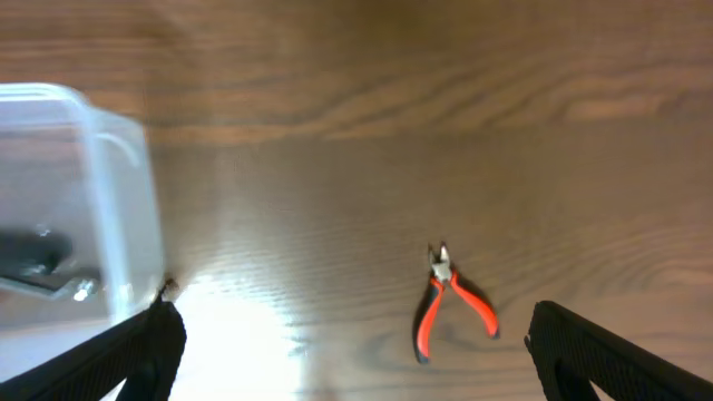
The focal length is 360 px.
Operator: Sideways distance, fingertips to the container at (78, 199)? No need to be exact.
Robot: left: 22 centimetres
Operator: Measured only along the gripper's pointing direction, how far away from the fingertips is the container at (78, 199)? No need to be exact.
Robot: about 18 centimetres
